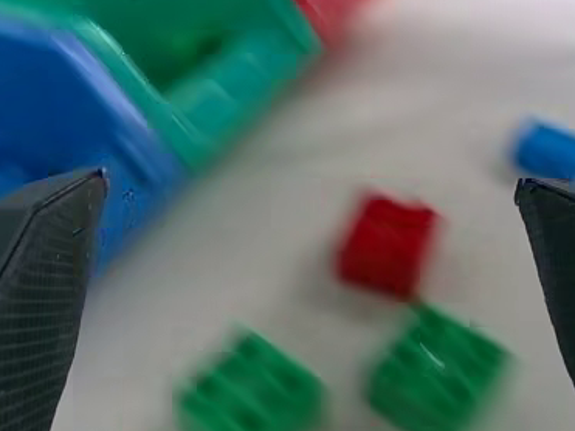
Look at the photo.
> I'm wondering how far the red block at (389, 237) is from the blue block at (547, 152). Reply in plain English.
I get 0.098 m.
> gripper aperture needed for the red block at (389, 237)? Reply in plain English.
0.028 m wide.
> Checking: how far is the green block at (251, 402) from my camera right now? Reply in plain English.
Close to 0.171 m.
